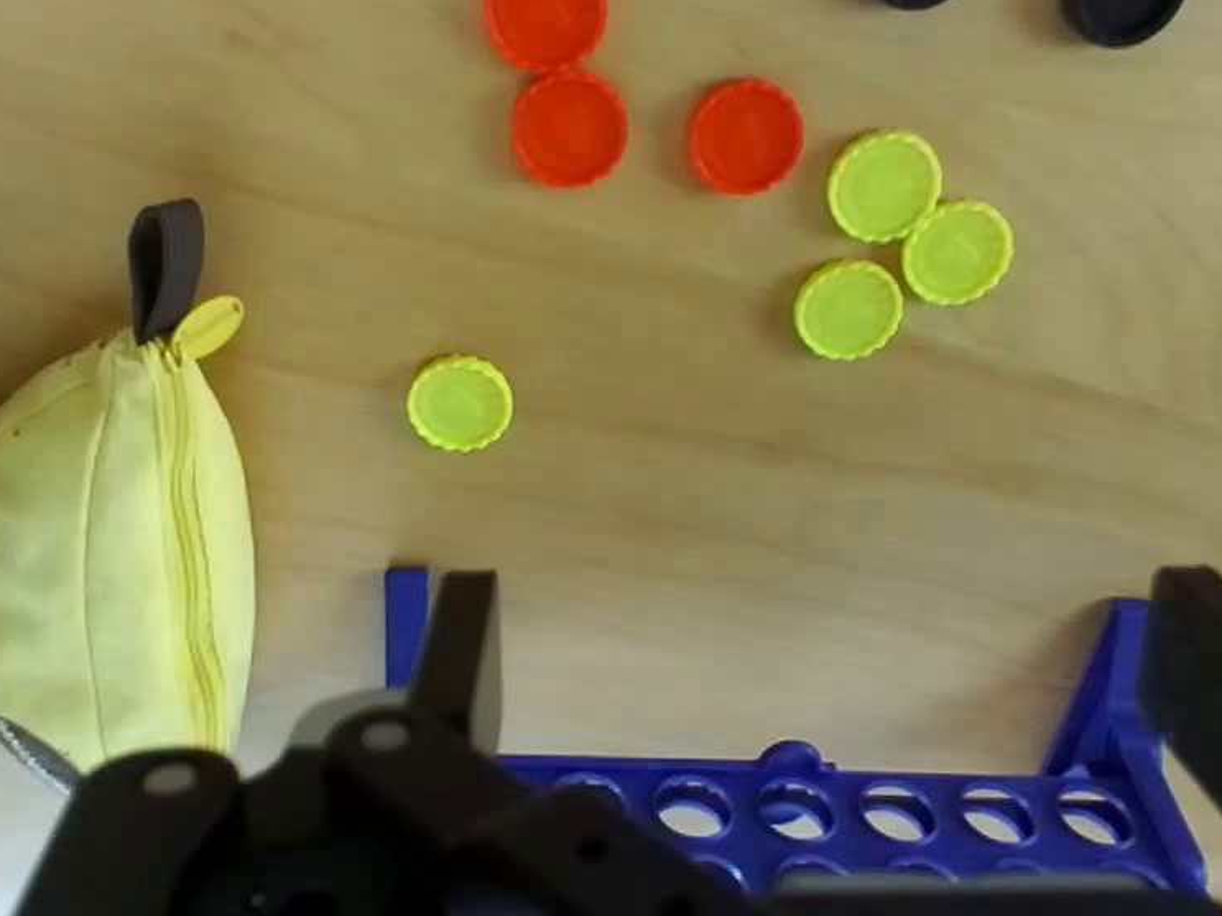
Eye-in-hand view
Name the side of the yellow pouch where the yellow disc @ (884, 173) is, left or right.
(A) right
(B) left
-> A
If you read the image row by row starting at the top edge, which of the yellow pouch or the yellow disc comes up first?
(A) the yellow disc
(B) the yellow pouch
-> A
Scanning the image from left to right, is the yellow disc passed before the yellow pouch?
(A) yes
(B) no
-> B
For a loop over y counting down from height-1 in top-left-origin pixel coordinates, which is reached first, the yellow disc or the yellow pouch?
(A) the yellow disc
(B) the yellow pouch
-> B
